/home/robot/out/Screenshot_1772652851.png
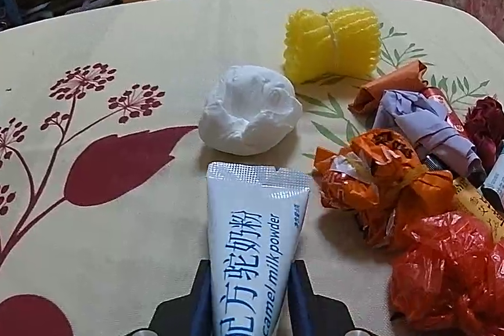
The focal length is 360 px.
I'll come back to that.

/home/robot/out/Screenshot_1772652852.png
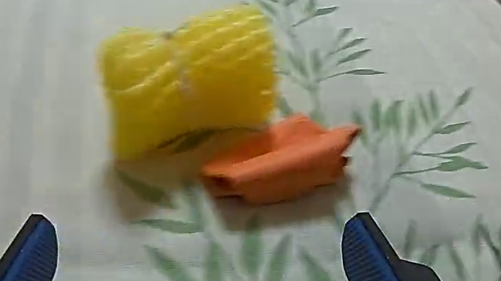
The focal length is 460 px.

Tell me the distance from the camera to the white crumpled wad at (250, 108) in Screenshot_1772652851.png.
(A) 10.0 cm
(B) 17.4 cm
B
